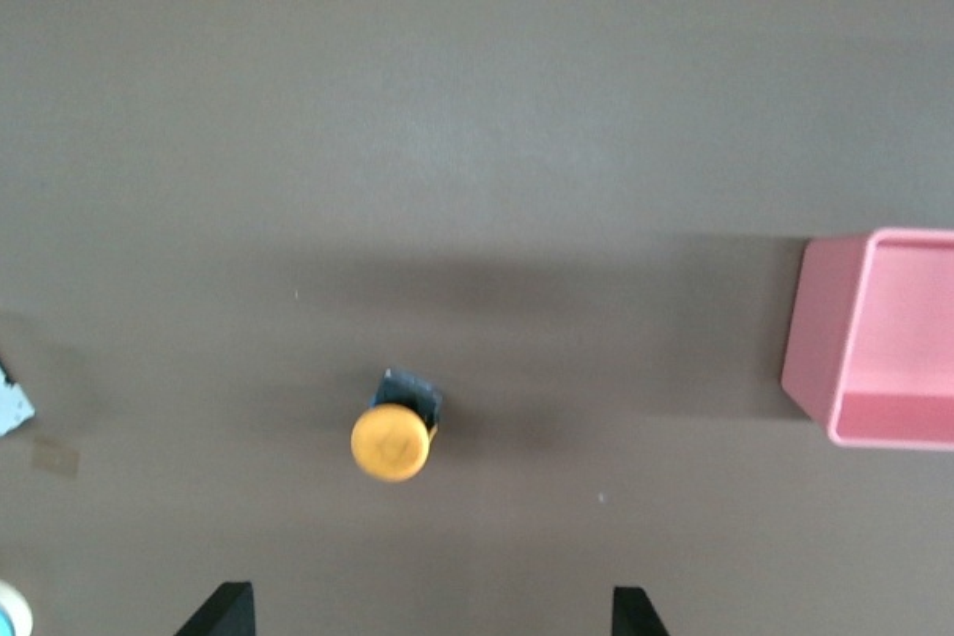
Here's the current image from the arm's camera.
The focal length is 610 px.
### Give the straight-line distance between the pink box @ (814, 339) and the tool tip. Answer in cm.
27.1

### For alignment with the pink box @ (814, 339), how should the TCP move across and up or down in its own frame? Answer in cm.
19.7 right and 6.2 up

